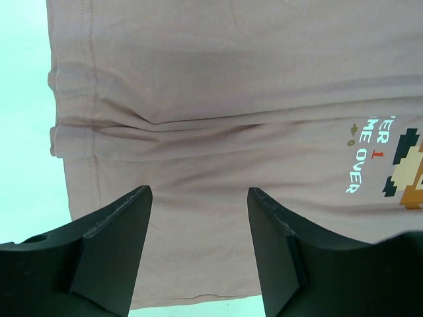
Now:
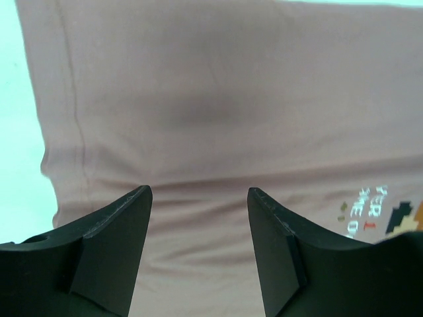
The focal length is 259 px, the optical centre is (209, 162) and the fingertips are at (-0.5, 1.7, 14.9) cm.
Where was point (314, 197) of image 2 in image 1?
[323, 119]
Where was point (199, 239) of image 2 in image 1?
[206, 163]
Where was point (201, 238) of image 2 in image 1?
[208, 161]
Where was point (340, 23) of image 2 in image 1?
out of view
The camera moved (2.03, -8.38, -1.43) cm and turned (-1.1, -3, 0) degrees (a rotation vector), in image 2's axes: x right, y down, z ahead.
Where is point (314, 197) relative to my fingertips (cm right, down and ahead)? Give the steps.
Match in image 1: (323, 119)
Lens distortion: small
Without the rotation = (323, 119) rotated by (1.1, 3, 0) degrees = (340, 113)
Disparity in y = 113 - 197 = -84 px
Pixels from centre = 113 - 162 = -49 px
Depth = (focal length · move down - pixels from centre · move ahead) / disparity = (259 · (-8.38) - (-49) · (-1.43)) / (-84) = (-2170.42 - 70.07) / (-84) = -2240.49 / (-84) = 26.7 cm
Right of the camera = (x - centre x) · depth / focal length = (314 - 209) · 26.7 / 259 = 10.8 cm
Down from the camera = (y - centre y) · depth / focal length = (197 - 162) · 26.7 / 259 = 3.6 cm
Offset = (right, down, depth) - fingertips = (10.8, 3.6, 26.7) - (-0.5, 1.7, 14.9) = (11.3, 1.9, 11.8) cm
Between the fingers? no
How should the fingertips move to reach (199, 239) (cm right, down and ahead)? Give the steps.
Match in image 1: (206, 163)
Lens distortion: small
Without the rotation = (206, 163) rotated by (1.1, 3, 0) degrees = (220, 158)
Disparity in y = 158 - 239 = -81 px
Pixels from centre = 158 - 162 = -4 px
Depth = (focal length · move down - pixels from centre · move ahead) / disparity = (259 · (-8.38) - (-4) · (-1.43)) / (-81) = (-2170.42 - 5.72) / (-81) = -2176.14 / (-81) = 26.9 cm
Right of the camera = (x - centre x) · depth / focal length = (199 - 209) · 26.9 / 259 = -1.0 cm
Down from the camera = (y - centre y) · depth / focal length = (239 - 162) · 26.9 / 259 = 8.0 cm
Offset = (right, down, depth) - fingertips = (-1.0, 8.0, 26.9) - (-0.5, 1.7, 14.9) = (-0.5, 6.3, 12.0) cm
Between the fingers? no
